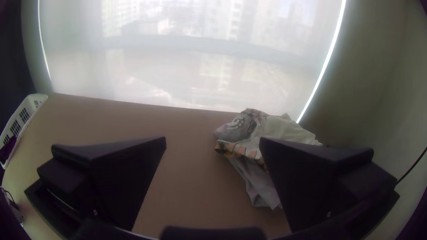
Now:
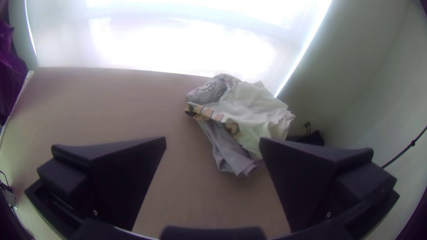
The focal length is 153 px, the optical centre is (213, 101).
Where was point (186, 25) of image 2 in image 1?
[206, 58]
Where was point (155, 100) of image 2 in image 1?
[182, 138]
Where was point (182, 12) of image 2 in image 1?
[202, 45]
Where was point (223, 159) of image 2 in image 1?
[257, 195]
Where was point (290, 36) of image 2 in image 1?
[307, 63]
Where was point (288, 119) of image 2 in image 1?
hidden
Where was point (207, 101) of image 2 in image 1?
[238, 138]
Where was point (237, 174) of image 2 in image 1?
[273, 208]
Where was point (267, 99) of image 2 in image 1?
[296, 131]
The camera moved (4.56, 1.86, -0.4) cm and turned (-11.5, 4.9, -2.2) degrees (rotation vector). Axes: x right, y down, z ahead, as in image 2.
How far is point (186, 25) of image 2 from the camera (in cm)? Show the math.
Same point in image 1: (206, 58)
Lens distortion: too large to triangulate
Depth by eye ~ 60.6 cm
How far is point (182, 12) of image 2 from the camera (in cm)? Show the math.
Same point in image 1: (202, 45)
Lens distortion: too large to triangulate
Depth by eye ~ 56.1 cm
